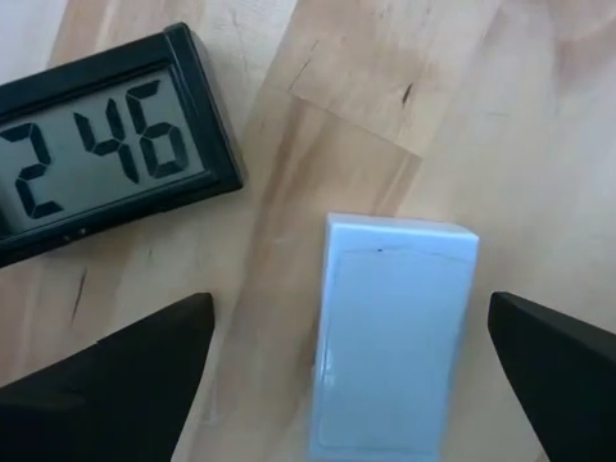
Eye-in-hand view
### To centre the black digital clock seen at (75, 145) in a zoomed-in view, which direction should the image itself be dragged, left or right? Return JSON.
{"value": "right"}

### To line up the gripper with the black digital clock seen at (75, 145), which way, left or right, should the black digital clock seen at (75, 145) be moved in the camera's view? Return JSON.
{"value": "right"}

